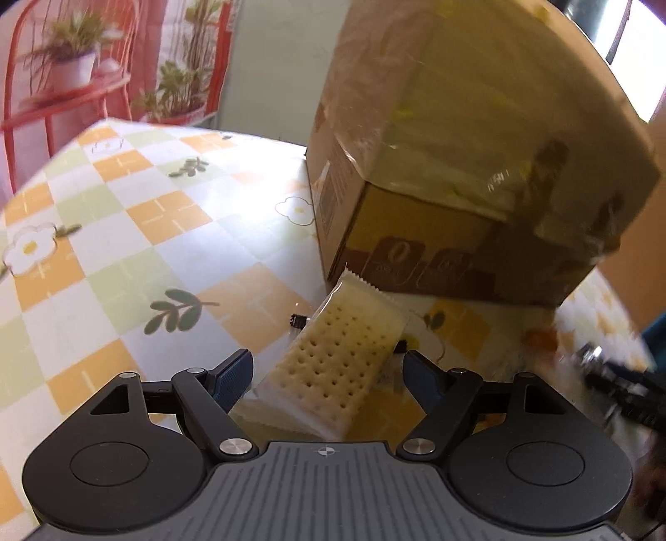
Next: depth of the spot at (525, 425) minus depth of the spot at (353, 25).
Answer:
-131 millimeters
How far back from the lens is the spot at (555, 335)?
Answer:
247 millimeters
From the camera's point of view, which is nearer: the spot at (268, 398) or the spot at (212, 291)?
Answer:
the spot at (268, 398)
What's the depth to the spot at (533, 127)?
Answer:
131 millimeters
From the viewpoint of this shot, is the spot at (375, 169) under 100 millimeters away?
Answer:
no
